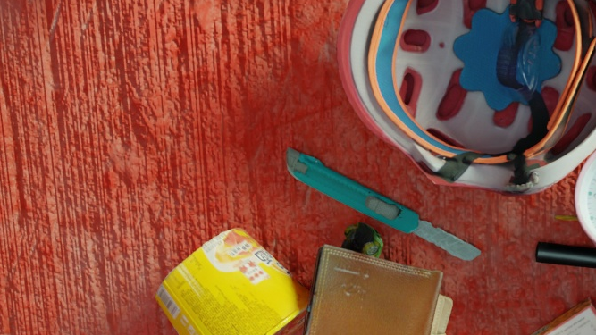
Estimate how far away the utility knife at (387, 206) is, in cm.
80.2
